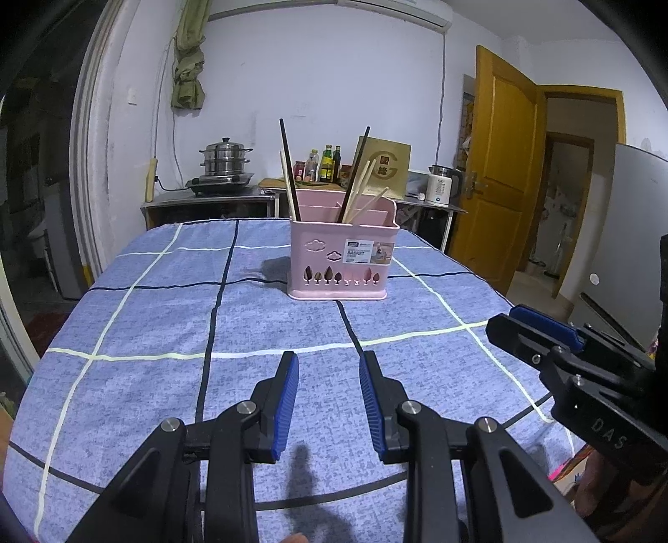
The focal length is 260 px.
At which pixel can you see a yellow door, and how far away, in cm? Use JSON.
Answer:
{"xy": [497, 167], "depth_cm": 132.0}

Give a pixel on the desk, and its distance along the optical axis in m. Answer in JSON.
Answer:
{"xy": [138, 376], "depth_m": 0.195}

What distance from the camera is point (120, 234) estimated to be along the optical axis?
0.886 m

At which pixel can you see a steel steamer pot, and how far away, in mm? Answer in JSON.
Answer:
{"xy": [226, 156], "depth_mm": 1161}

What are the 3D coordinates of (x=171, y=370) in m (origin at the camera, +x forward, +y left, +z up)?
(0.213, 0.160, -0.079)

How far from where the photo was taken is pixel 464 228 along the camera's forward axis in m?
1.496

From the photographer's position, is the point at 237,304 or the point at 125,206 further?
the point at 125,206

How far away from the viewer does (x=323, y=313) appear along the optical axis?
0.328m

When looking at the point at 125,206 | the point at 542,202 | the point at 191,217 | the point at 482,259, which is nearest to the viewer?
the point at 125,206

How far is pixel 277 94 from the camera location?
1.276 meters

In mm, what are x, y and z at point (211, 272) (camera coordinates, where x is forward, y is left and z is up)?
(395, 201, 34)

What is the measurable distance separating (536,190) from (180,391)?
7.831ft

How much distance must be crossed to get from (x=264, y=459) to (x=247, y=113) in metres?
1.816

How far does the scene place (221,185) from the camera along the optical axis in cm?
112.2

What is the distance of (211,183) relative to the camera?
3.643 feet

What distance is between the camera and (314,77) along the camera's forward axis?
48.95 inches

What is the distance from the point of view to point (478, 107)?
1092 millimetres

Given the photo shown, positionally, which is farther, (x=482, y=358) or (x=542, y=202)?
(x=542, y=202)

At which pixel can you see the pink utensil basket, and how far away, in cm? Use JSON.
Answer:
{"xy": [342, 267], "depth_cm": 34.9}

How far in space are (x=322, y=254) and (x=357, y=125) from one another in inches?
61.31

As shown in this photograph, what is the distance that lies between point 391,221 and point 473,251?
1558mm
